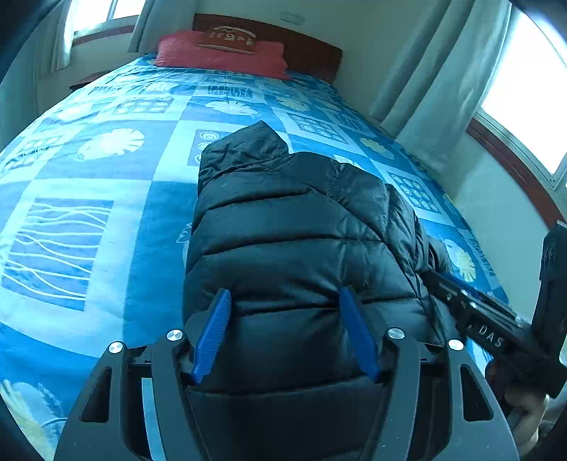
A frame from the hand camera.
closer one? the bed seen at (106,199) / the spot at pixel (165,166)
the bed seen at (106,199)
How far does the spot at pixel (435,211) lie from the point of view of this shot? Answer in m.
approximately 0.498 m
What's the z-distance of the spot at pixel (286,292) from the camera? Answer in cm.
approximately 11.6 cm
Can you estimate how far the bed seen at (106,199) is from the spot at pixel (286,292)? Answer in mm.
approximately 250 mm
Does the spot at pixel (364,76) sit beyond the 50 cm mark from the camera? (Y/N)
Y
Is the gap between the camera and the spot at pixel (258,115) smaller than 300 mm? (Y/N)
N
